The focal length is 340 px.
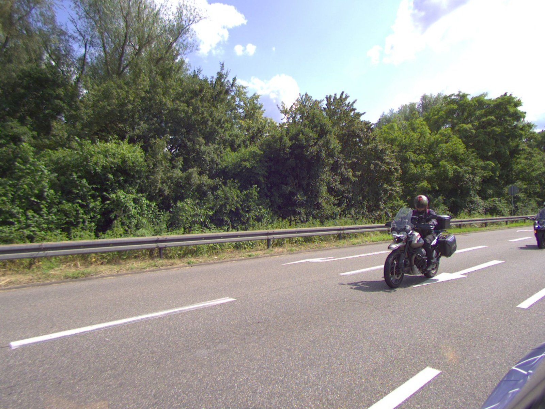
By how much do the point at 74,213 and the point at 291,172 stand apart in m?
10.2

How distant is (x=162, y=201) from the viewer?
14.5 meters

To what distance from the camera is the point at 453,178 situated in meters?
31.9

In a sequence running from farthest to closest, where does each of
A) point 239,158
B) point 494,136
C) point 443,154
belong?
1. point 494,136
2. point 443,154
3. point 239,158

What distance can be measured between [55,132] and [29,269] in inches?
333

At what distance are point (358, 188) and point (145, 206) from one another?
13.6 metres

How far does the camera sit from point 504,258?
1004 centimetres

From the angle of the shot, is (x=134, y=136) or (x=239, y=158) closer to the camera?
(x=239, y=158)

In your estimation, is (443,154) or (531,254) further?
(443,154)

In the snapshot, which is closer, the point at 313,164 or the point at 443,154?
the point at 313,164

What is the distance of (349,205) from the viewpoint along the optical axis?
2066 cm

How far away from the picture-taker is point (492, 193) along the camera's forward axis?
37.2 m

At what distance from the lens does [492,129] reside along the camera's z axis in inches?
1402

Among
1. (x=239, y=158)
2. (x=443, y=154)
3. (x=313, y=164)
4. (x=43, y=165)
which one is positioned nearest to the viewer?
(x=43, y=165)

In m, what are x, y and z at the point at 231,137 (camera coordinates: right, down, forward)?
(-2.76, -4.29, 22.47)

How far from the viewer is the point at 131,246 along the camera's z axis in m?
8.49

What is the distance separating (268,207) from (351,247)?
4.46 metres

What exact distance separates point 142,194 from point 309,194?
343 inches

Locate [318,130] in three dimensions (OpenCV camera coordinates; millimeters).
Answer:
(2344, -3646, 17407)

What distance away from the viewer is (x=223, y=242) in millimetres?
10739

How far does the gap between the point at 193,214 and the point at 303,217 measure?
5.92 m

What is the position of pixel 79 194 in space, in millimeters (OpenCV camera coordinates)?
(-6607, -321, 11155)

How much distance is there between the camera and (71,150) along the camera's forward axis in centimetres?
1212
